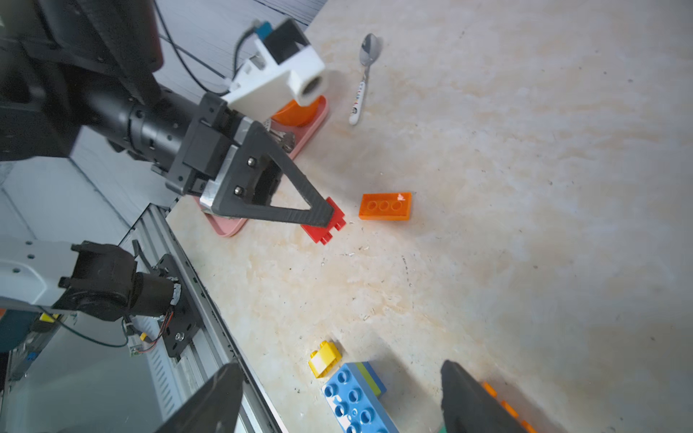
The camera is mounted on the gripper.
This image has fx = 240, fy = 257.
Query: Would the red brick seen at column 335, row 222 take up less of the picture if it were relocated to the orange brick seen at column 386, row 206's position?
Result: Yes.
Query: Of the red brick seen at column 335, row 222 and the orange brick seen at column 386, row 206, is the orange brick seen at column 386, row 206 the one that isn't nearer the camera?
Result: Yes.
